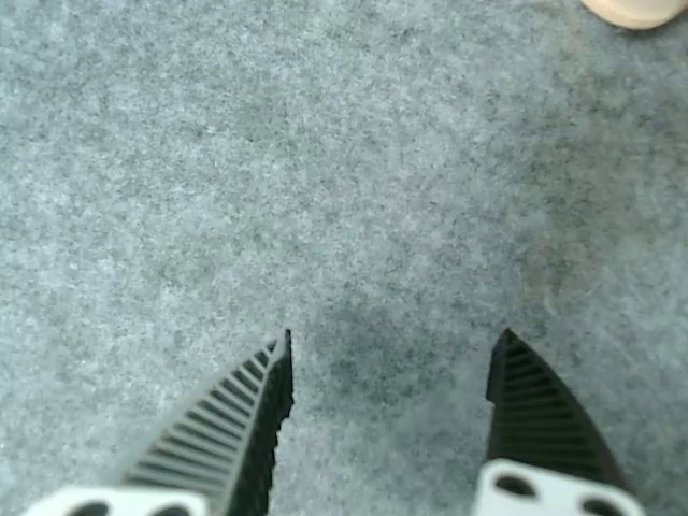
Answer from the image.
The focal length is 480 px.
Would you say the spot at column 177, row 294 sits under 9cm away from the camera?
no
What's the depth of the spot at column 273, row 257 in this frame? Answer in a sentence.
The spot at column 273, row 257 sits 13.7cm from the camera.
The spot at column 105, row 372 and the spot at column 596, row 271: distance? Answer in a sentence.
Measured point to point, the spot at column 105, row 372 and the spot at column 596, row 271 are 13.9cm apart.
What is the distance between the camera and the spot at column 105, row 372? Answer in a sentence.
The spot at column 105, row 372 lies at roughly 13.6cm from the camera.
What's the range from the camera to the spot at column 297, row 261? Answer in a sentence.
The camera is separated from the spot at column 297, row 261 by 13.7cm.
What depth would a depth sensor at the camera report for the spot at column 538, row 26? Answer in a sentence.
Seen from the camera, the spot at column 538, row 26 lies at a depth of 14.0cm.
